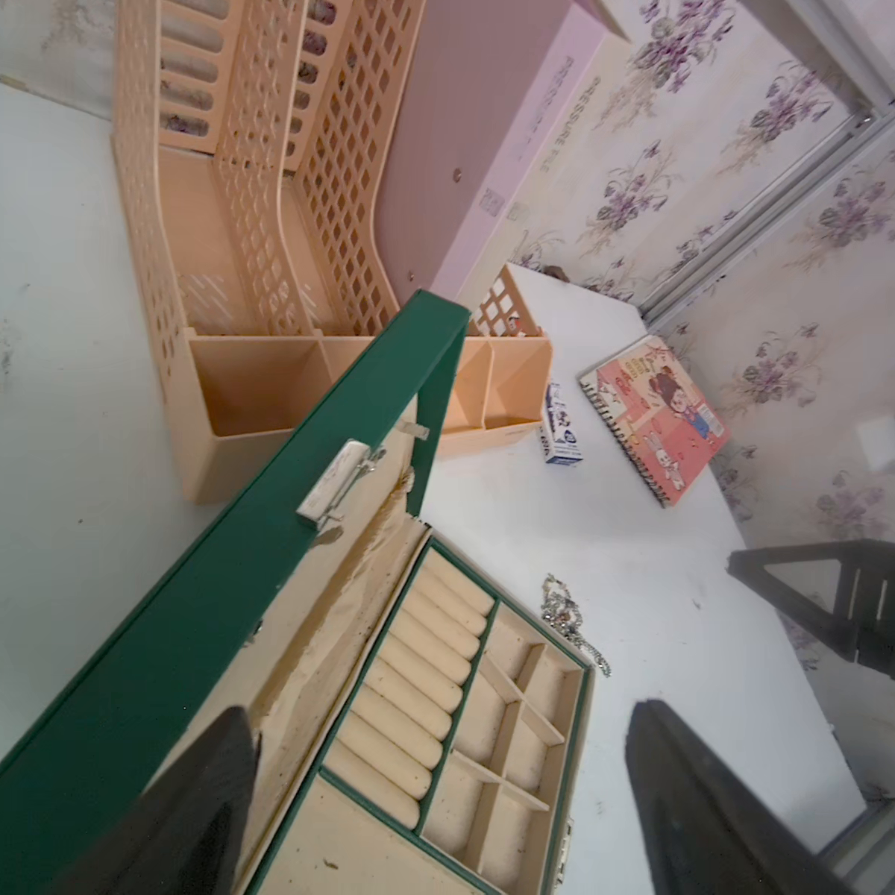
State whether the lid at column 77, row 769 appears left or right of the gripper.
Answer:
left
